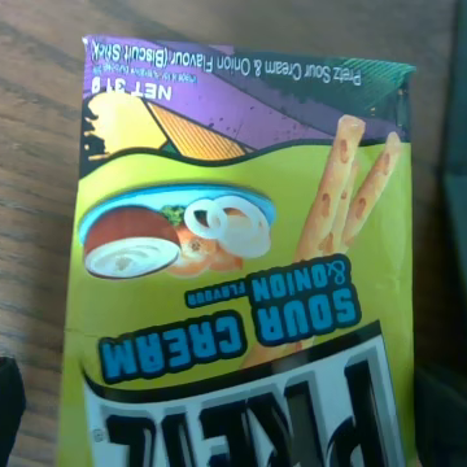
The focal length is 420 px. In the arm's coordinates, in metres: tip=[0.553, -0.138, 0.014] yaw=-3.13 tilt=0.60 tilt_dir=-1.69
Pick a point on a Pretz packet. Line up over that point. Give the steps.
Pretz packet: at (239, 335)
Going straight down, the gripper lands at: (207, 383)
Gap right in the image ≈ 0.005 m
Gap up in the image ≈ 0.012 m
Image right, in the arm's axes = (cos(yaw), sin(yaw)) = (cos(-3.13), sin(-3.13)) = (-1.000, -0.012)
Image up, in the arm's axes = (-sin(yaw), cos(yaw)) = (0.012, -1.000)
Move = gap right × image right + gap up × image up = 0.005 × (-1.000, -0.012) + 0.012 × (0.012, -1.000) = (-0.005, -0.012) m
New position = tip + move = (0.553, -0.138) + (-0.005, -0.012) = (0.548, -0.150) m
Distance to move = √((-0.005)² + (-0.012)²) = 0.013 m
Lined up before moving (within 0.02 m)? 0.013 < 0.02, so yes
